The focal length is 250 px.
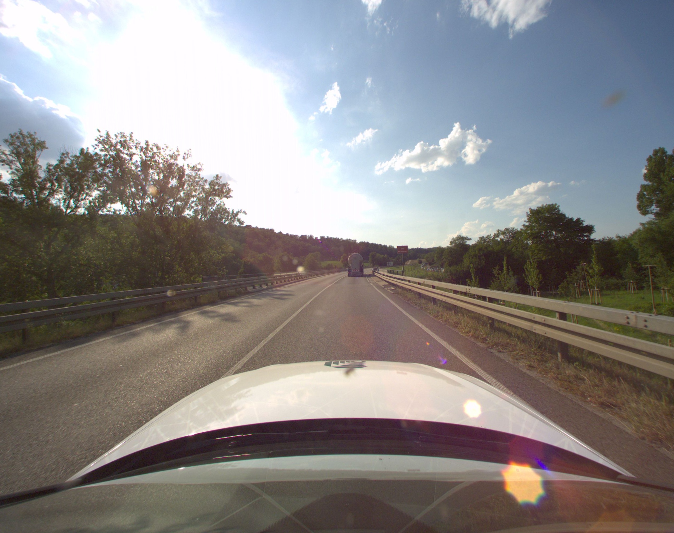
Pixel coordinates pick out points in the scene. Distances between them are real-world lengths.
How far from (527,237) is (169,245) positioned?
6368cm

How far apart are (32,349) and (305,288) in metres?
13.5

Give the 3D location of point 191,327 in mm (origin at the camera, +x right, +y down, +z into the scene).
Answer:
(-3883, 1601, 6530)

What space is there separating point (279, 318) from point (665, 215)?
47.9 m

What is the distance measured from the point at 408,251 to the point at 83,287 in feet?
93.3

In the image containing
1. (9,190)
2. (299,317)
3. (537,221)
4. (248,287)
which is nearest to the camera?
(299,317)

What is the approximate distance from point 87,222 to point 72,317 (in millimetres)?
34004

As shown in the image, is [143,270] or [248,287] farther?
[143,270]

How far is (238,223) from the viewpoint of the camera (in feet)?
115

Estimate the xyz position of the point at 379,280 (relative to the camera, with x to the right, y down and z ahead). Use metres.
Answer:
(3.96, 1.56, 26.62)

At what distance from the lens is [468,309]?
6.91 m

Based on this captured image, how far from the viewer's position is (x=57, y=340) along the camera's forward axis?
560cm

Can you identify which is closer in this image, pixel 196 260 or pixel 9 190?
pixel 9 190

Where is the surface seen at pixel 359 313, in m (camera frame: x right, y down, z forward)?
(0.57, 1.54, 8.13)

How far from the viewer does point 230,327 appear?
6.44m

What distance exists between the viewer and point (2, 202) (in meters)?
23.4

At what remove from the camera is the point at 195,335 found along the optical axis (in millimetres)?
5718

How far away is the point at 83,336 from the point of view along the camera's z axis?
5823mm

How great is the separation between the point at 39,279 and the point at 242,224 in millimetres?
21218

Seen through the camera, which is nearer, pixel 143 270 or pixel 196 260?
pixel 143 270

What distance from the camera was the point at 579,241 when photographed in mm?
46362

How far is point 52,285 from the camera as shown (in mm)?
28136

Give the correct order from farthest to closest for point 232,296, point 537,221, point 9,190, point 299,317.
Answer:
point 537,221 > point 9,190 > point 232,296 > point 299,317
